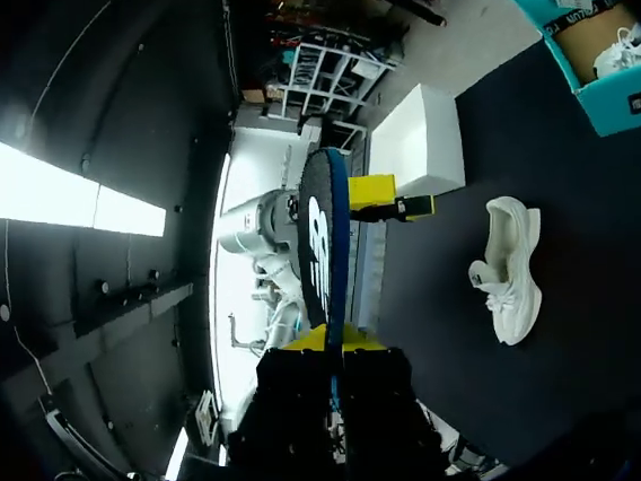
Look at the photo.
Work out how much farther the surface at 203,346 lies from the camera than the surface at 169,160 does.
about 1.06m
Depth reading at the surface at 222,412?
about 4.42m
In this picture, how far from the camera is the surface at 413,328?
about 0.72m
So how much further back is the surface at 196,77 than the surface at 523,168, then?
about 2.67m
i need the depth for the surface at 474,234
about 0.51m
